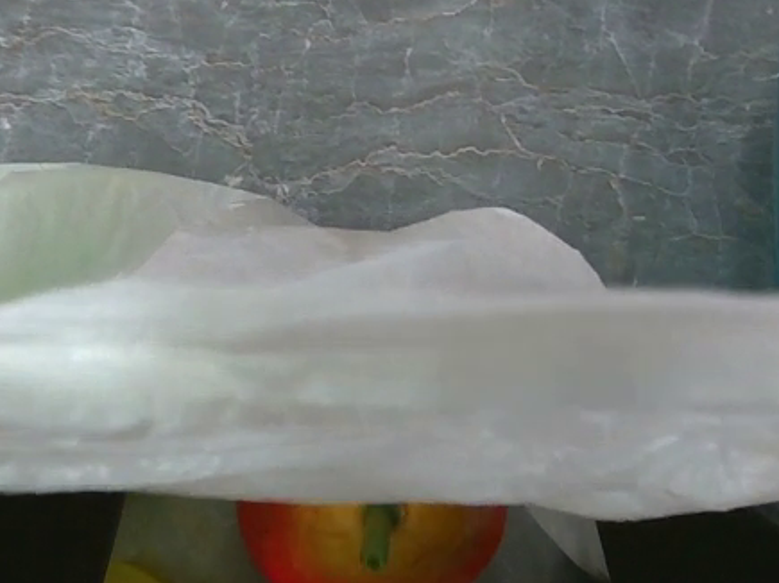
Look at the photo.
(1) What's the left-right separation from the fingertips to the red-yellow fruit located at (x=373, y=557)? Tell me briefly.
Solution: Best guess: 0.3 centimetres right.
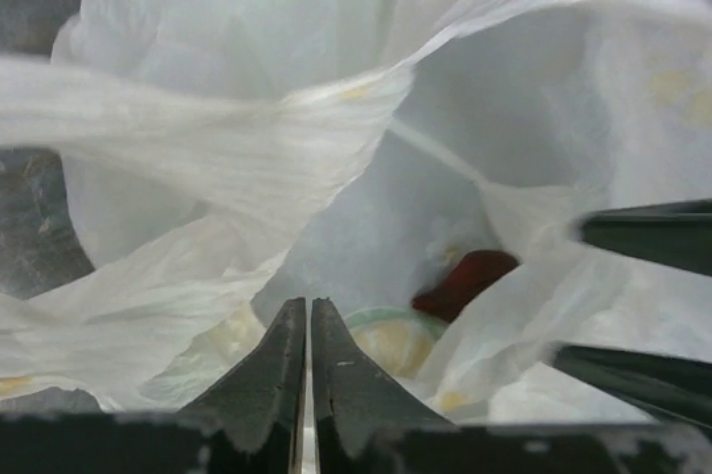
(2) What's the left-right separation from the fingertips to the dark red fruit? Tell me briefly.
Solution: Best guess: 9.0 centimetres right.
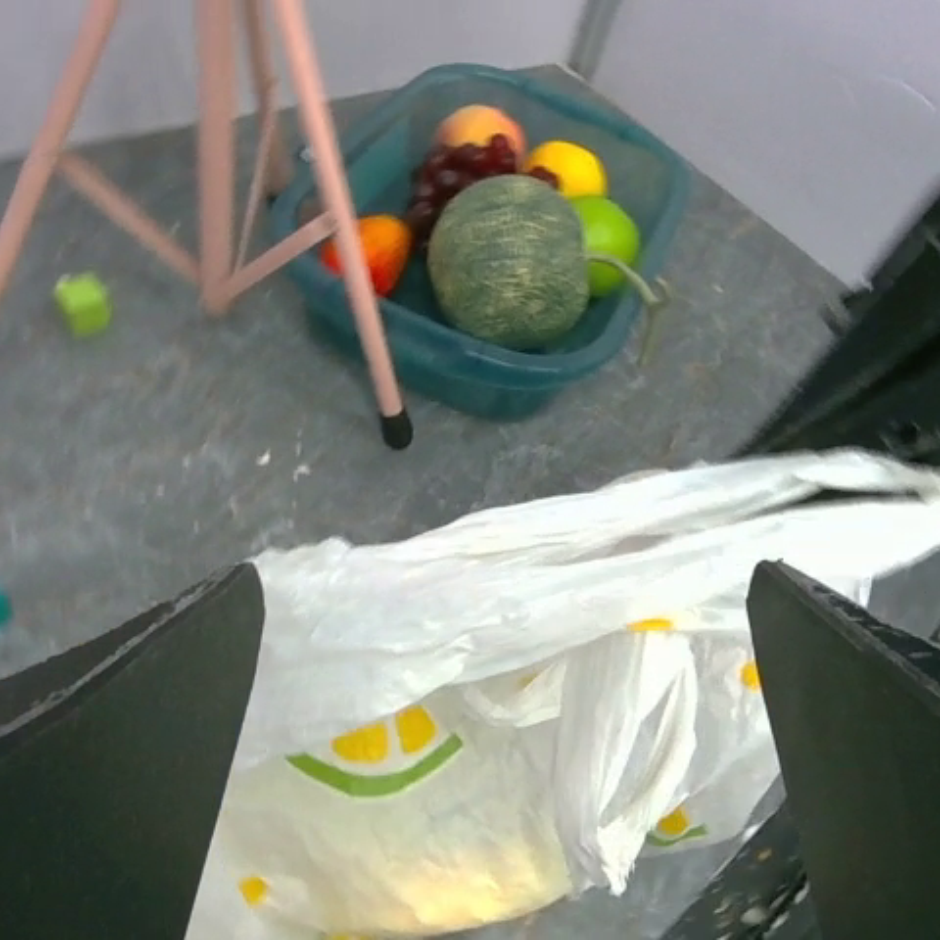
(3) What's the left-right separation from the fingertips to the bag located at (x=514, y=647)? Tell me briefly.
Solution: Best guess: 0.2 centimetres right.
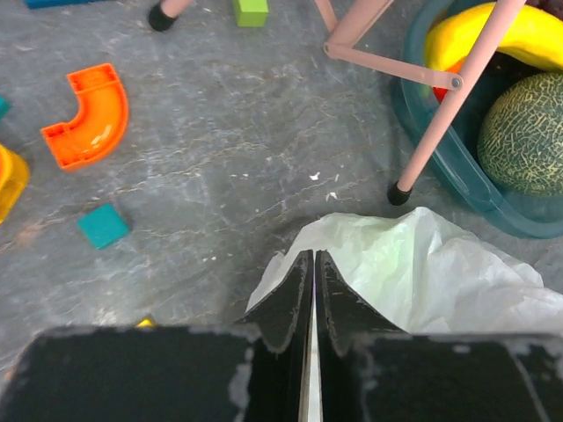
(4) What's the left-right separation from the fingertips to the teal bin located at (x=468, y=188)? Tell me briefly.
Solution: Best guess: 13.3 centimetres right.
